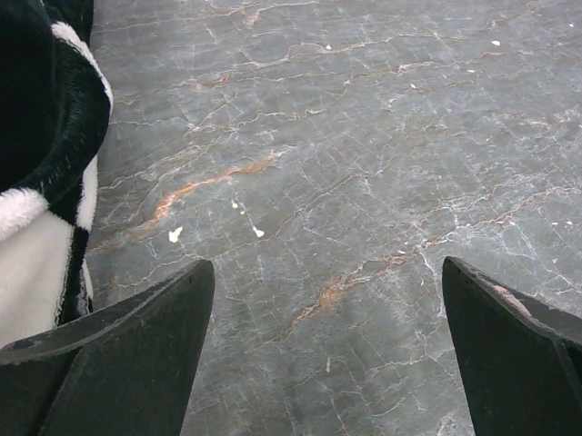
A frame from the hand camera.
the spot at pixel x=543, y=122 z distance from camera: 28.9 cm
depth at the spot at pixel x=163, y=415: 10.8 cm
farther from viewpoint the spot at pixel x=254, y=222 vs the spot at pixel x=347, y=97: The spot at pixel x=347, y=97
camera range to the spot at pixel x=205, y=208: 24.3 cm
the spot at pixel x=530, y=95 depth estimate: 30.5 cm
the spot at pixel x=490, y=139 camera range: 27.7 cm
